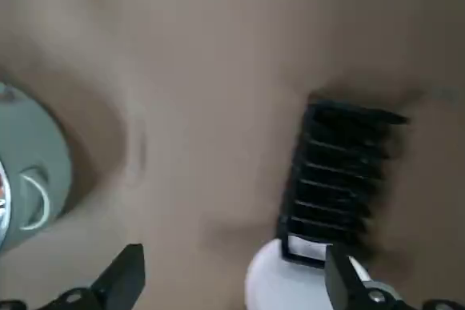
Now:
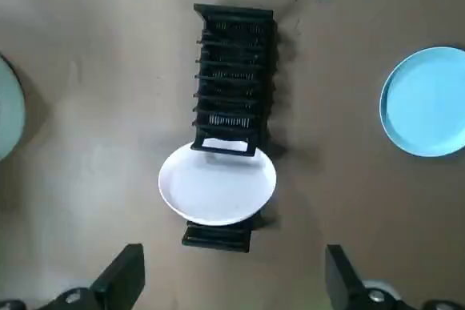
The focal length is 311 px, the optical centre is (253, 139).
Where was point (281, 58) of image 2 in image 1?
[387, 154]
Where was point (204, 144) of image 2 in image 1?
[290, 249]
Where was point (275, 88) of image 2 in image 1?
[374, 186]
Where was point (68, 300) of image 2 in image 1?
on the gripper
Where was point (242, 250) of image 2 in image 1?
out of view
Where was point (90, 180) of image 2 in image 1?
hidden
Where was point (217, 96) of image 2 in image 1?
[315, 195]
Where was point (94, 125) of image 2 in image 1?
[153, 202]
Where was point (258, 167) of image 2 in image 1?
hidden
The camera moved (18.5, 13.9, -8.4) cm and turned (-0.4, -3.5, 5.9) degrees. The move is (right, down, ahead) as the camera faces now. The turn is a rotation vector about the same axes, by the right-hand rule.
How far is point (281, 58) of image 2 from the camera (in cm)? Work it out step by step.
Match in image 1: (387, 154)
Lens distortion: small
Without the rotation = (387, 154) rotated by (0.4, 3.5, -5.9) degrees = (411, 137)
Parallax in x = 411 − 281 = 130 px
Pixels from centre = 411 − 253 = 158 px
Depth = (focal length × move right − pixels from centre × move ahead) ÷ parallax = (311 × 18.5 − 158 × (-8.4)) ÷ 130 = (5753.5 − (-1327.2)) ÷ 130 = 7080.7 ÷ 130 = 54.5 cm
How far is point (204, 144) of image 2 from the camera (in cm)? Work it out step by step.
Match in image 1: (290, 249)
Lens distortion: small
Without the rotation = (290, 249) rotated by (0.4, 3.5, -5.9) degrees = (320, 242)
Parallax in x = 320 − 204 = 116 px
Pixels from centre = 320 − 253 = 67 px
Depth = (focal length × move right − pixels from centre × move ahead) ÷ parallax = (311 × 18.5 − 67 × (-8.4)) ÷ 116 = (5753.5 − (-562.8)) ÷ 116 = 6316.3 ÷ 116 = 54.5 cm
